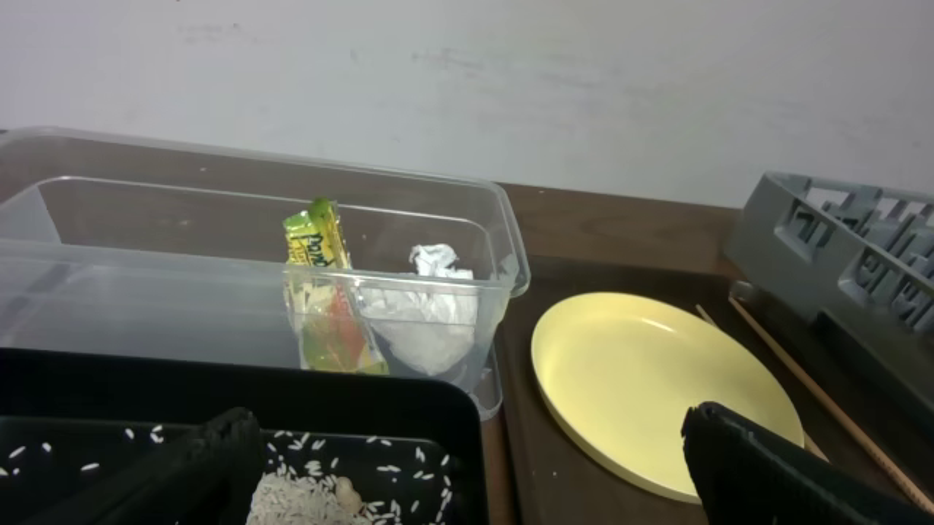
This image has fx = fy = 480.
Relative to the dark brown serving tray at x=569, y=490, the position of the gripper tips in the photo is higher.
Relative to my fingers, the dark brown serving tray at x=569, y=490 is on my right.
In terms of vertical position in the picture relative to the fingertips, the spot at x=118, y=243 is further up.
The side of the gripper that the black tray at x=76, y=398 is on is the left.
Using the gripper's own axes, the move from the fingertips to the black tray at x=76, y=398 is 20.6 cm to the left, 10.0 cm down and 11.8 cm forward.
